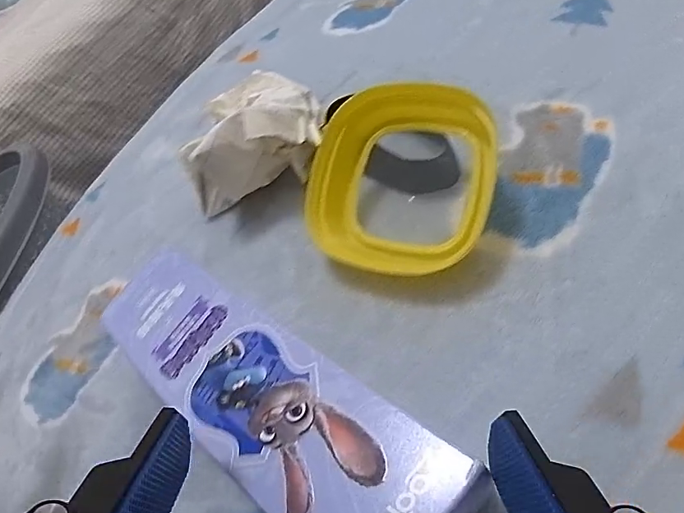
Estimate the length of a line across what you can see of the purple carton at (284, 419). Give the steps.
Actual size ≈ 4.2 cm
Edges: (237, 481), (329, 361)
Size in pixels = √((329 − 237)² + (481 − 361)²) = 151 px
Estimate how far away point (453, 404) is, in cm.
15.1
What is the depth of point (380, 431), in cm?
12.1
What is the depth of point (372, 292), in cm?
18.5
